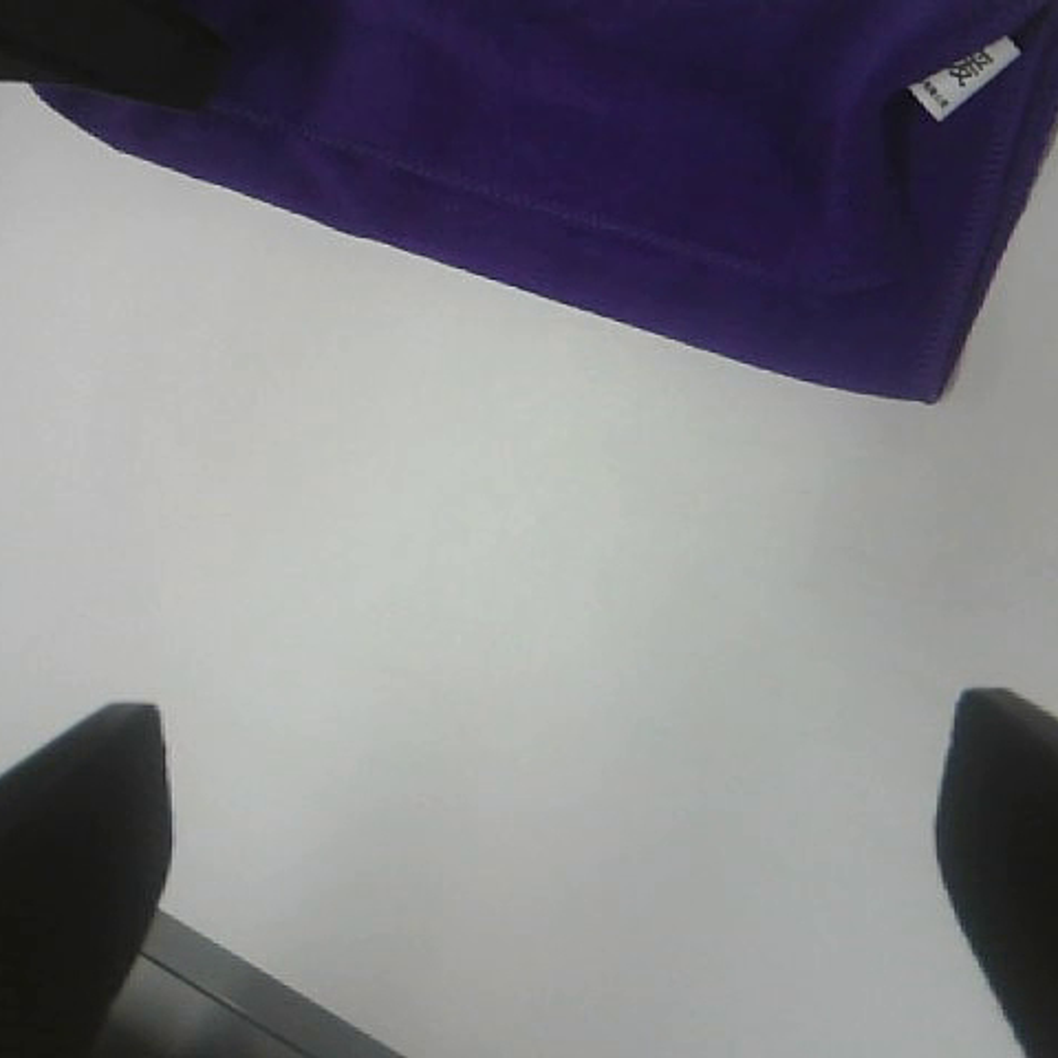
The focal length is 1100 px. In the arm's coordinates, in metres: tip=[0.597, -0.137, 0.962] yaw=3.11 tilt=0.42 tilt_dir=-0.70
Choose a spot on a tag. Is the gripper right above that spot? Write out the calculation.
Tag: at (948, 89)
Spot straight below the gripper: (773, 524)
Offset right in the picture ≈ 0.041 m
Offset up in the picture ≈ 0.118 m
Picture right, in the arm's axes = (cos(yaw), sin(yaw)) = (cos(3.11), sin(3.11)) = (-1.000, 0.032)
Picture up, in the arm's axes = (-sin(yaw), cos(yaw)) = (-0.032, -1.000)
Move = offset right × picture right + offset up × picture up = 0.041 × (-1.000, 0.032) + 0.118 × (-0.032, -1.000) = (-0.045, -0.117) m
Target = tip + move = (0.597, -0.137) + (-0.045, -0.117) = (0.552, -0.254) m
Distance to move = √((-0.045)² + (-0.117)²) = 0.125 m
Lined up (within 0.02 m)? 0.125 ≥ 0.02, so no
